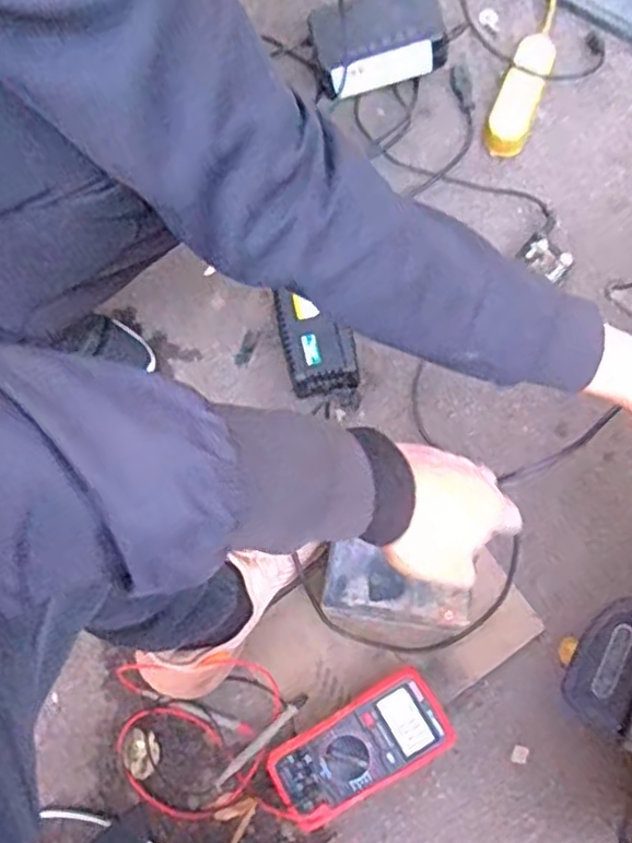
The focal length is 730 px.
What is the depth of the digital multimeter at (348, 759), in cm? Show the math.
Edge pixels: (278, 798), (439, 701)
Actual size ≈ 19.7 cm
Size in pixels = √((439 − 278)² + (798 − 701)²) = 188 px
Depth = focal length × actual size / size in pixels = 730 × 19.7 / 188 = 76.5 cm
